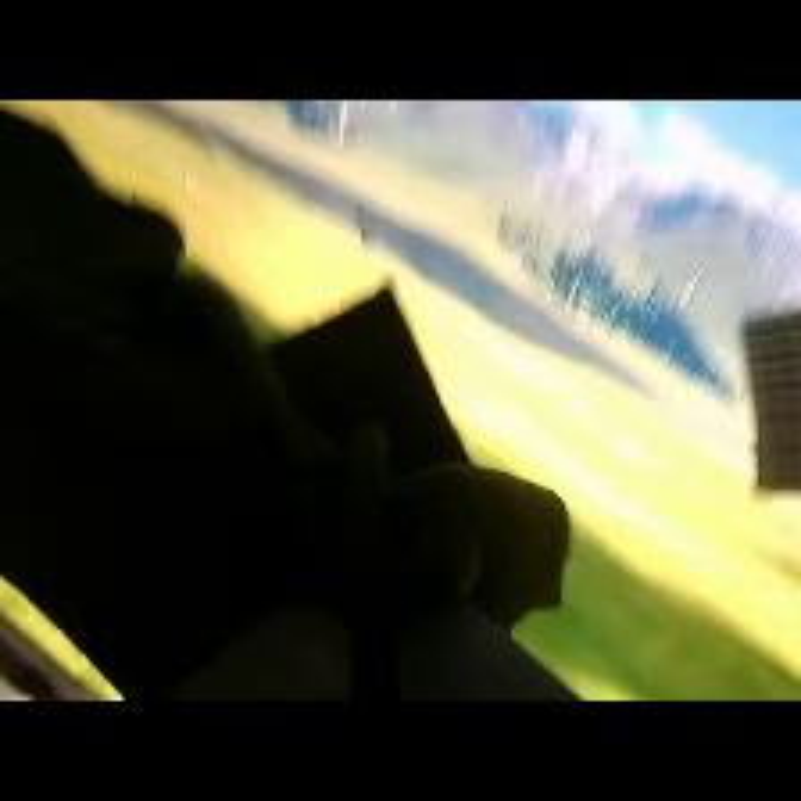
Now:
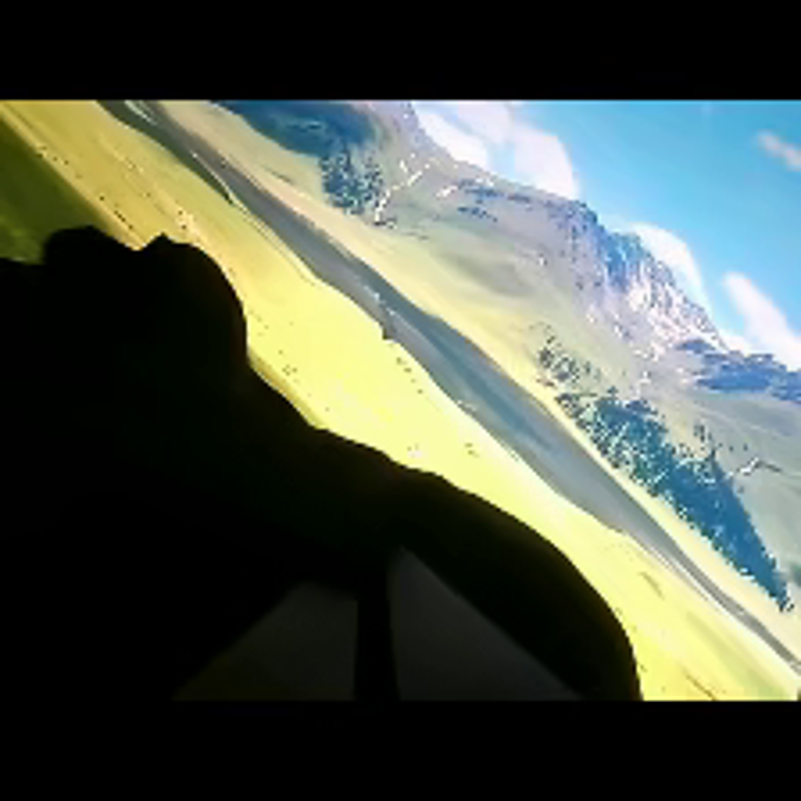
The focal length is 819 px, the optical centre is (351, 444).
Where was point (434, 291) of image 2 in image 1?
[403, 190]
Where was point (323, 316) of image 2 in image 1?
[314, 229]
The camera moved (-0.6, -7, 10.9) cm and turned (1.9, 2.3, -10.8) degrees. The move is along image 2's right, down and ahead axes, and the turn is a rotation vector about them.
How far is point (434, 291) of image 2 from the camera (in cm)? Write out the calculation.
In image 1: (403, 190)
Lens distortion: small
Without the rotation = (403, 190) rotated by (-1.9, -2.3, 10.8) degrees = (413, 231)
Disparity in y = 231 − 291 = -60 px
Pixels from centre = 231 − 444 = -213 px
Depth = (focal length × move down − pixels from centre × move ahead) ÷ disparity = (819 × (-7) − (-213) × 10.9) ÷ (-60) = (-5733 − (-2321.7)) ÷ (-60) = -3411.3 ÷ (-60) = 56.9 cm
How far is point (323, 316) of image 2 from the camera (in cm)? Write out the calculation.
In image 1: (314, 229)
Lens distortion: small
Without the rotation = (314, 229) rotated by (-1.9, -2.3, 10.8) degrees = (320, 251)
Disparity in y = 251 − 316 = -65 px
Pixels from centre = 251 − 444 = -193 px
Depth = (focal length × move down − pixels from centre × move ahead) ÷ disparity = (819 × (-7) − (-193) × 10.9) ÷ (-65) = (-5733 − (-2103.7)) ÷ (-65) = -3629.3 ÷ (-65) = 55.8 cm
